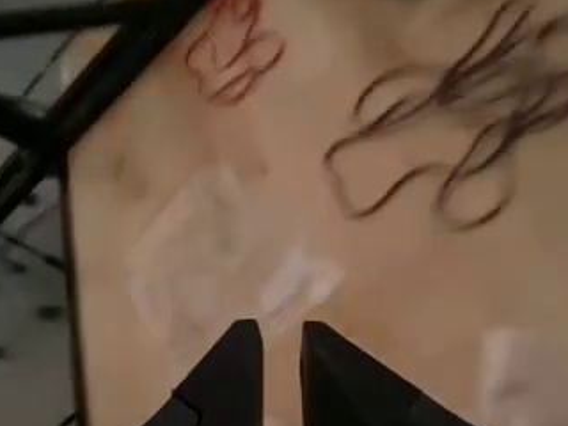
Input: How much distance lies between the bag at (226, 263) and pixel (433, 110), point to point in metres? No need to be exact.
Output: 0.18m or so.
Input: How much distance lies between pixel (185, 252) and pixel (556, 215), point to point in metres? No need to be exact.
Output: 0.28m or so.
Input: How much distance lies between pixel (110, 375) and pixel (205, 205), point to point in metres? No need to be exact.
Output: 0.17m or so.
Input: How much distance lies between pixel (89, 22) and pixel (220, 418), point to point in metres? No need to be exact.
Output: 0.58m or so.
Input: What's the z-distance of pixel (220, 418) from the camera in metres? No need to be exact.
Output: Approximately 0.07m.
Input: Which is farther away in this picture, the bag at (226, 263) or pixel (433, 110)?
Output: The bag at (226, 263) is more distant.
